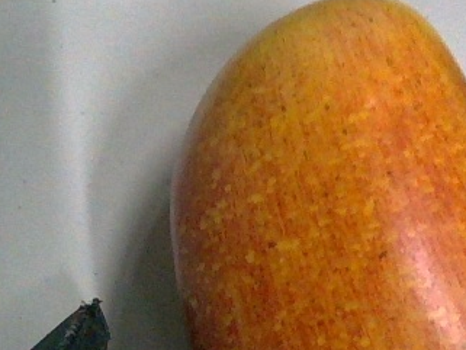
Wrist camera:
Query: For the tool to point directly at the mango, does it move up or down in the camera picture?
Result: Camera frame says up.
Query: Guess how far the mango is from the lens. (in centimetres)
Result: Somewhere near 6.3 centimeters.
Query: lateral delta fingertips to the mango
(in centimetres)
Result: Best guess: 0.2 centimeters to the right.
